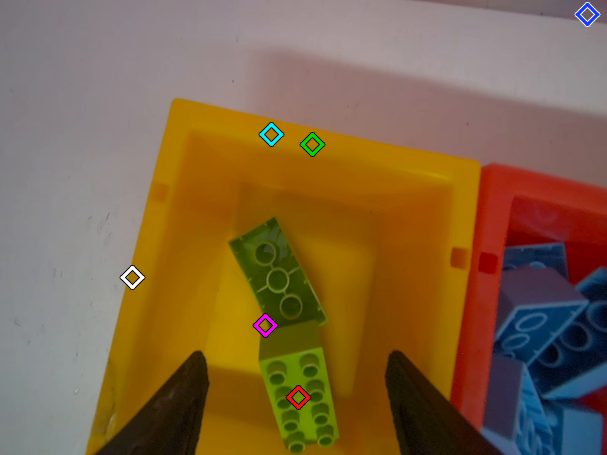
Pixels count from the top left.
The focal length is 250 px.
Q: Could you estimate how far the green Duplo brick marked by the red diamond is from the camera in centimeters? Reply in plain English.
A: It's about 12.9cm away.
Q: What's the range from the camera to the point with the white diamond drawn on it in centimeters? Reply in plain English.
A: 9.1cm, roughly.
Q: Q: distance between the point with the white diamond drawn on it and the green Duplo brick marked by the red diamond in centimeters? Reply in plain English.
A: About 9.5cm.
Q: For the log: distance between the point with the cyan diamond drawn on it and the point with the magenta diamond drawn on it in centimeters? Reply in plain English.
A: Approximately 11.6cm.
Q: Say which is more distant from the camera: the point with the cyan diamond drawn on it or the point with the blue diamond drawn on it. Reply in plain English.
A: The point with the blue diamond drawn on it is deeper.
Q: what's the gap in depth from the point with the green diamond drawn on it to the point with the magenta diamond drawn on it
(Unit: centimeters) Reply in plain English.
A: 6.9cm, approximately.
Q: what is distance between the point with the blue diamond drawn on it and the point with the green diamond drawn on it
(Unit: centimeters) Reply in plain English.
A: I'd say 26.4cm.
